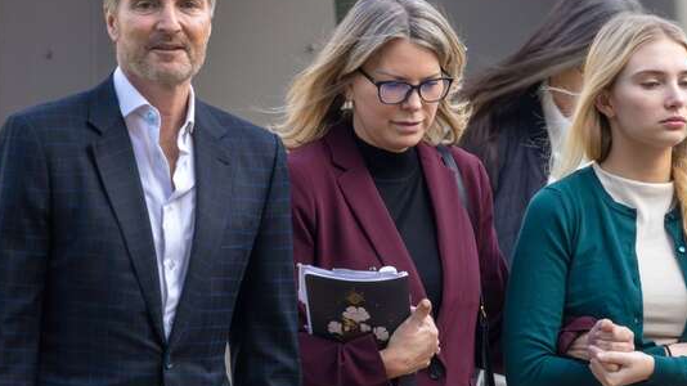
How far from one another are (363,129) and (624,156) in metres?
0.57

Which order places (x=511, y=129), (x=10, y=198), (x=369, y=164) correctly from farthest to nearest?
(x=511, y=129) > (x=369, y=164) > (x=10, y=198)

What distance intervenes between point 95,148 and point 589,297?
1.28 meters

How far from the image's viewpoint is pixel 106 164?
666cm

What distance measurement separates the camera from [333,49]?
7.76m

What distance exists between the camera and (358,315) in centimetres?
726

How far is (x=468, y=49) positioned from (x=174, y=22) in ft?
19.9

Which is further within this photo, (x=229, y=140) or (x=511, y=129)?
(x=511, y=129)

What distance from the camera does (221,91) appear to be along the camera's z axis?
449 inches

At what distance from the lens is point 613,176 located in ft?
25.3

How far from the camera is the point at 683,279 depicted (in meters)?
7.50

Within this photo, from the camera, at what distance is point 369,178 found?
25.0 ft

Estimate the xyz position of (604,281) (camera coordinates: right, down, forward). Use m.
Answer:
(0.54, 0.18, 7.44)

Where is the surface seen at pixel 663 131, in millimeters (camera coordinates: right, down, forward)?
(674, -129, 7581)

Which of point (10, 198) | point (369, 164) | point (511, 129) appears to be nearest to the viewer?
point (10, 198)

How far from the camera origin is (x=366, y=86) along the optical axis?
765cm

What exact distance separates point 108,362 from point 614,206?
146 cm

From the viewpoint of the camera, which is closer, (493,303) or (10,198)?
(10,198)

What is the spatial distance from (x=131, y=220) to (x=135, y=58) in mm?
363

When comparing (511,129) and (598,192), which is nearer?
(598,192)

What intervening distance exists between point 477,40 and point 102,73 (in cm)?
247

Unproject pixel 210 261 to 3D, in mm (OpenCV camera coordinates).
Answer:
(-250, 129, 6760)

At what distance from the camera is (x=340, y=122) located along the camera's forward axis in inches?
310
